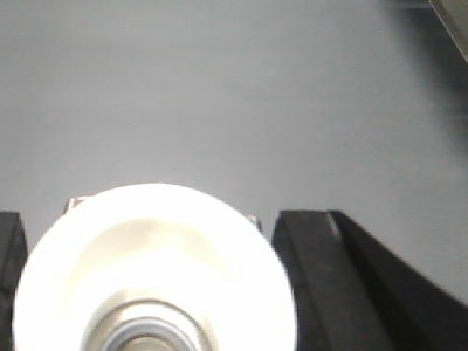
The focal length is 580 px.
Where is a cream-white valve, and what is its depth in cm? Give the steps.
Location: (152, 291)
Edges: (18, 288), (290, 288)
Apparent span = 290 - 18 = 272 px
Physical span ≈ 4.8 cm
Distance from the camera = focal length × physical span / apparent span = 580 × 4.8 / 272 = 10.2 cm
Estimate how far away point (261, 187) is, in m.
1.441
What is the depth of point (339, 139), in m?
1.556
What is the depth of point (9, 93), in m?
1.637
